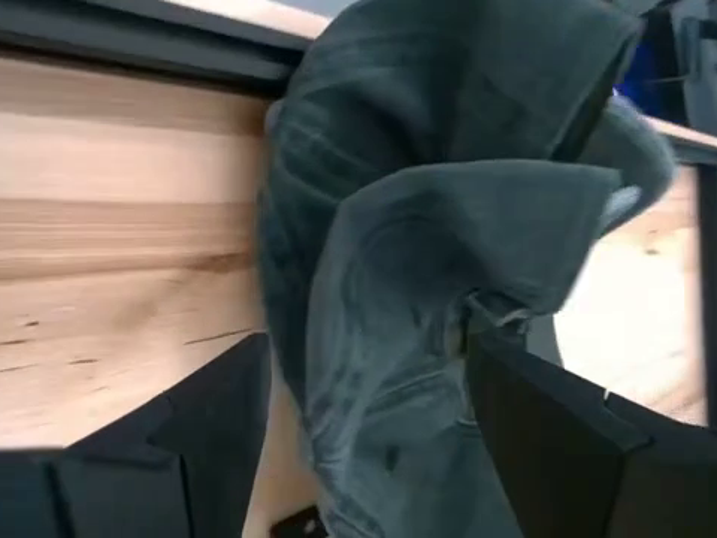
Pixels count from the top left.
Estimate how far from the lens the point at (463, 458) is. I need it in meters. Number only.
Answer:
0.210
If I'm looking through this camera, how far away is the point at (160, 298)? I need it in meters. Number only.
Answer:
0.164
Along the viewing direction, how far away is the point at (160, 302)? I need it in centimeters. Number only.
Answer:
16.4
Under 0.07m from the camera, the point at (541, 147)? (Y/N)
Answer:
N
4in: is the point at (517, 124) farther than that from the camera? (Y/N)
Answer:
Y
